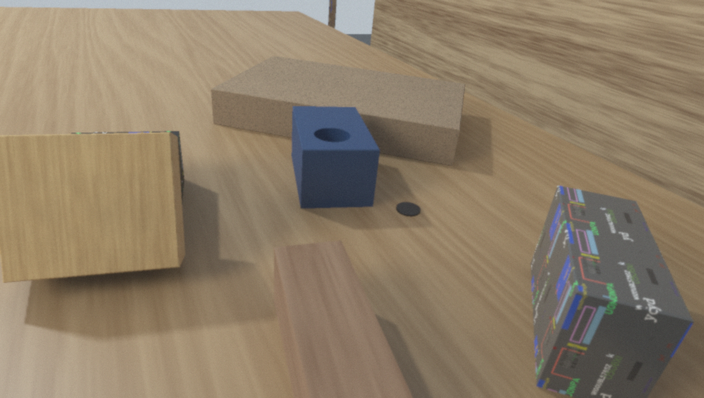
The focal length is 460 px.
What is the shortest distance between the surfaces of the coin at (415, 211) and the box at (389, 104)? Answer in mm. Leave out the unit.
85

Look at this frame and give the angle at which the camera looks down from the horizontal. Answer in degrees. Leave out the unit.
30

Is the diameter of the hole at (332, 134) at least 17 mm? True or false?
true

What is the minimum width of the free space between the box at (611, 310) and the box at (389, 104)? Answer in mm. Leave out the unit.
146

